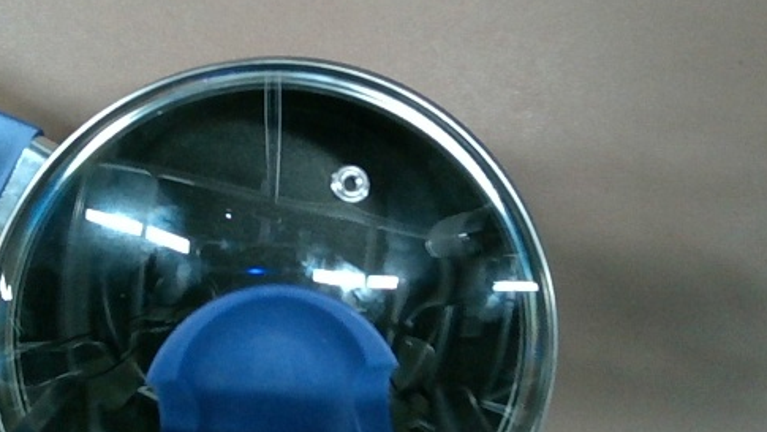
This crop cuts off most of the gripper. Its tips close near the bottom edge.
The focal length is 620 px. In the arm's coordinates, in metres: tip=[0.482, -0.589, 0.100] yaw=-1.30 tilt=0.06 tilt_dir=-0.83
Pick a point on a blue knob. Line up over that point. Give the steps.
Blue knob: pixel (272, 418)
Going straight down, the gripper lands at: (262, 422)
Error right in the image ≈ 0.003 m
Error up in the image ≈ 0.014 m
Image right, in the arm's axes = (cos(yaw), sin(yaw)) = (cos(-1.30), sin(-1.30)) = (0.267, -0.964)
Image up, in the arm's axes = (-sin(yaw), cos(yaw)) = (0.964, 0.267)
Move = error right × image right + error up × image up = 0.003 × (0.267, -0.964) + 0.014 × (0.964, 0.267) = (0.014, 0.001) m
New position = tip + move = (0.482, -0.589) + (0.014, 0.001) = (0.496, -0.588) m
Length of the move = √(0.014² + 0.001²) = 0.014 m
Lined up before moving (within 0.02 m)? 0.014 < 0.02, so yes
